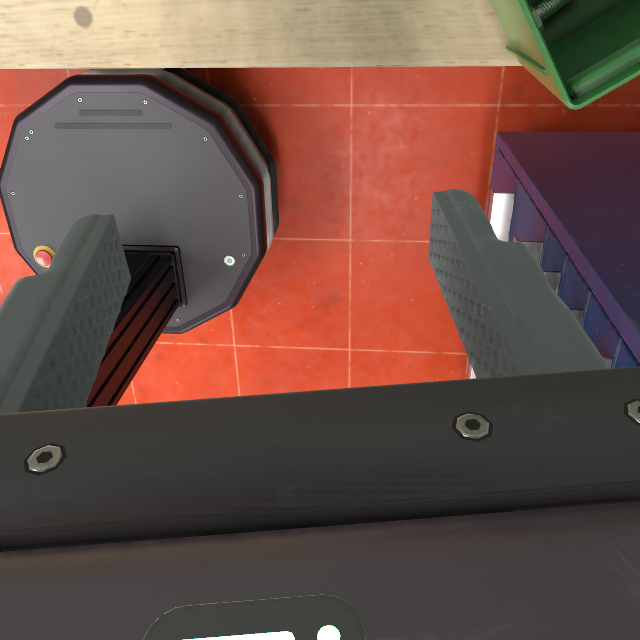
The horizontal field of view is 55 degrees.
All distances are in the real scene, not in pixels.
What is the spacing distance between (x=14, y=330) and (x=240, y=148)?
103.5cm

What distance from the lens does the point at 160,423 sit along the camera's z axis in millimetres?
75

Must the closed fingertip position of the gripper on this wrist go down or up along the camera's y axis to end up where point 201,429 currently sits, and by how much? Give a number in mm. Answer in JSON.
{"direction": "down", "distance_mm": 36}

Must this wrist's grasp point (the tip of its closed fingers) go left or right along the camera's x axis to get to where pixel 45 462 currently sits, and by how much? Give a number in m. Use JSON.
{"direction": "left", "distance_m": 0.020}

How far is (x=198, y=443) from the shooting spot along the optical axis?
72mm

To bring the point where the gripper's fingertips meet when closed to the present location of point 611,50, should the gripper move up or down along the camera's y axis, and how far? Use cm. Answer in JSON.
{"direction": "up", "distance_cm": 11.3}

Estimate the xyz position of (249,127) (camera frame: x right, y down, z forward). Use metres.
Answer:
(-0.140, -0.382, 1.212)

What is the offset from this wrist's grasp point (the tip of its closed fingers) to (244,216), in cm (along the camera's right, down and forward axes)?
(-12.9, -17.0, 97.3)

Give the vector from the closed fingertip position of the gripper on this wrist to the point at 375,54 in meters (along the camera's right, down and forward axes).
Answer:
(0.047, -0.148, 0.229)

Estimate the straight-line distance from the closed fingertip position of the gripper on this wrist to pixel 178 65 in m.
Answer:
0.296

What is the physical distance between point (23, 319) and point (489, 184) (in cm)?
131.2

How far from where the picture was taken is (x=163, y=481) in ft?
0.223

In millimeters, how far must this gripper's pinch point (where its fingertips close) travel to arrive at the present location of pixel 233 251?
1028

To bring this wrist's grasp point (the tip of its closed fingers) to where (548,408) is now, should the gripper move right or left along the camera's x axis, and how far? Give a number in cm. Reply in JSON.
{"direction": "right", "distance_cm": 3.9}

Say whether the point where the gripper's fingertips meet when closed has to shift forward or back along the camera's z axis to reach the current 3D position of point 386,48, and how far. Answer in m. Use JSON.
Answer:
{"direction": "forward", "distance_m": 0.226}

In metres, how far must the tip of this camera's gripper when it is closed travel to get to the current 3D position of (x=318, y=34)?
0.277

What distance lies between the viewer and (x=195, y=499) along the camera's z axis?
0.066 metres

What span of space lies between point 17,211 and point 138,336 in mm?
398

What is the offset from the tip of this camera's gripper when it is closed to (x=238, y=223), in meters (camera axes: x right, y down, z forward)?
(-0.141, -0.158, 0.981)

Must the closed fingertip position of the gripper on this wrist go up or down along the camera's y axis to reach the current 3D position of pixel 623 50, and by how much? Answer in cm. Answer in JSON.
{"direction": "up", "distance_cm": 10.0}
